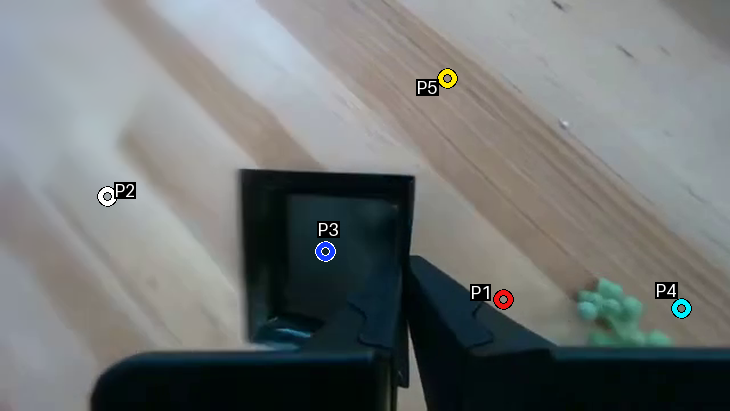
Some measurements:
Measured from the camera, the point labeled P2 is 16.2 centimetres away.
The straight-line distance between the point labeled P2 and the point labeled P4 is 21.7 centimetres.
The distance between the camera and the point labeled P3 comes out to 13.3 centimetres.
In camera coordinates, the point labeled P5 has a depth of 11.6 centimetres.
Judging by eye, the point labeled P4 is 10.5 centimetres from the camera.
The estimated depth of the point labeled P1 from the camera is 12.0 centimetres.
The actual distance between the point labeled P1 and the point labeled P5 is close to 7.3 centimetres.
